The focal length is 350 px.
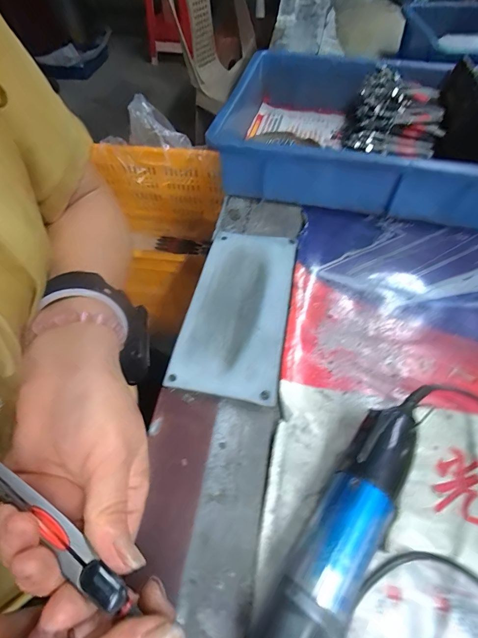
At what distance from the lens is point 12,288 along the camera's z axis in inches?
8.14

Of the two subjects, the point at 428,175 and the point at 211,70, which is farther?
the point at 211,70

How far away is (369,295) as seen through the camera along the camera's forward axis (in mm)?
360

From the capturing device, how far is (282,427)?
274mm

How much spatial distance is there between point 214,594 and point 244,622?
0.023m

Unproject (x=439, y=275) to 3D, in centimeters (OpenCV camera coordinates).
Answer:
(21.6, -4.7, 37.9)

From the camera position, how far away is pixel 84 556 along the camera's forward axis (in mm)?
166

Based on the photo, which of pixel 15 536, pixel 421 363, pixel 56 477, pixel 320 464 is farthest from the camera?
pixel 421 363

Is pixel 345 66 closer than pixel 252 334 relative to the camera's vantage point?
No

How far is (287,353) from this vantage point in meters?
0.311

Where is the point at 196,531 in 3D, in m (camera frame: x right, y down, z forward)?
(-0.029, 0.146, 0.241)

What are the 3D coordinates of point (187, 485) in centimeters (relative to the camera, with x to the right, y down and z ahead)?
(-3.7, 12.2, 25.6)

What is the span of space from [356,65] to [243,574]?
68.8 cm

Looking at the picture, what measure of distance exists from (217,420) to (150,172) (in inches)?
29.05

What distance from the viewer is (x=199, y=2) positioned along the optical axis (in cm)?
122.5

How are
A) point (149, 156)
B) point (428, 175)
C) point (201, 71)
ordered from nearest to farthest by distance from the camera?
point (428, 175), point (149, 156), point (201, 71)

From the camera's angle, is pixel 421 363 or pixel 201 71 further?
pixel 201 71

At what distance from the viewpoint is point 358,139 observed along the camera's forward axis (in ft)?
1.554

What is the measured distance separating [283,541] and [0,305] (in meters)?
0.231

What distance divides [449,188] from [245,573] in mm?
400

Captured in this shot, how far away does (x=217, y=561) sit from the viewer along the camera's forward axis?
23.0 cm

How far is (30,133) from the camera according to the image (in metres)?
0.243

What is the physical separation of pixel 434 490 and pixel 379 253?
24.6cm
